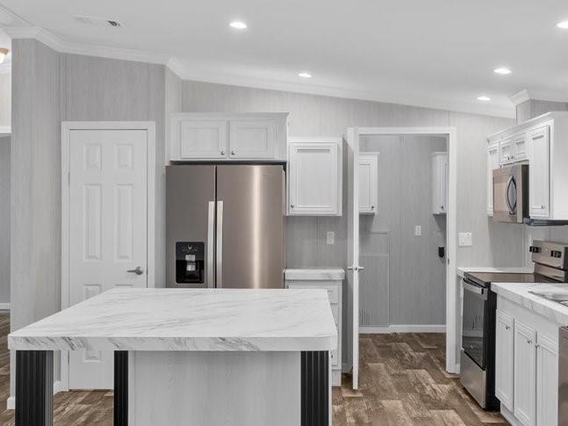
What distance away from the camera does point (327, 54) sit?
445 centimetres

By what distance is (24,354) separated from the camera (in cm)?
267

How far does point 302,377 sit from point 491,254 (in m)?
3.49

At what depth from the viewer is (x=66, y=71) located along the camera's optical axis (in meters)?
5.15

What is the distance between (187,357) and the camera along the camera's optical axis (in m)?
3.02

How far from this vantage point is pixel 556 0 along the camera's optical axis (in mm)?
2788

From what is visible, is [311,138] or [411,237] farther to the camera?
[411,237]

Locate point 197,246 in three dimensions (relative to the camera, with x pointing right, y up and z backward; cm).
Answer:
(-67, -26, -503)

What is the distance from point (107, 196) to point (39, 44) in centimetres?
123

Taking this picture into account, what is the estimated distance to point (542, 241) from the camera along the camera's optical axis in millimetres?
4863

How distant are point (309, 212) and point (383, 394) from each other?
5.21ft

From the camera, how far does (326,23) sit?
366 centimetres

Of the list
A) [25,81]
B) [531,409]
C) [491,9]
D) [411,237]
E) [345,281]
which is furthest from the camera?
[411,237]

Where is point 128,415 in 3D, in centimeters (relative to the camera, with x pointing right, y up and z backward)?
(-73, -95, -308)

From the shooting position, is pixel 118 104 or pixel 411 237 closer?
pixel 118 104

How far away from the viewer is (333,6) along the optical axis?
333 cm

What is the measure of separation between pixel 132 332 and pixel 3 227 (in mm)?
7211

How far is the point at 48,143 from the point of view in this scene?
16.4 ft

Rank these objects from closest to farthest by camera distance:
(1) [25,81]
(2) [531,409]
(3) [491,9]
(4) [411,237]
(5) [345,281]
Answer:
(3) [491,9], (2) [531,409], (1) [25,81], (5) [345,281], (4) [411,237]

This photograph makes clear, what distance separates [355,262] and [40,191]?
2.52 metres

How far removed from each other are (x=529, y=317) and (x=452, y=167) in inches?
79.4

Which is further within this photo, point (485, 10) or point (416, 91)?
point (416, 91)

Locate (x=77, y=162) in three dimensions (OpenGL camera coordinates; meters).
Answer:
(-1.62, 0.40, -5.15)
